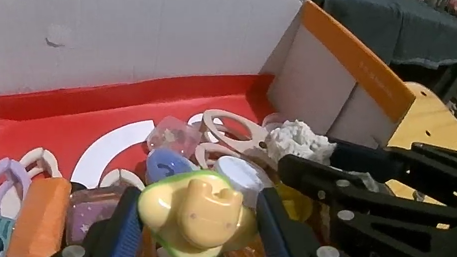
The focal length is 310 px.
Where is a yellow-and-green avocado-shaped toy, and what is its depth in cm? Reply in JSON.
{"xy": [200, 216], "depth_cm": 9.7}
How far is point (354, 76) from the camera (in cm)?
20.0
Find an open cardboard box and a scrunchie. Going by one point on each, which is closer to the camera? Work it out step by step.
Open cardboard box: at (120, 34), depth ~ 20.8 cm
Scrunchie: at (294, 141), depth ~ 18.3 cm
Depths: 18.3 < 20.8
Closer to the camera: scrunchie
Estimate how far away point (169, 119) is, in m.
0.240
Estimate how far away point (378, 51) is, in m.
0.660
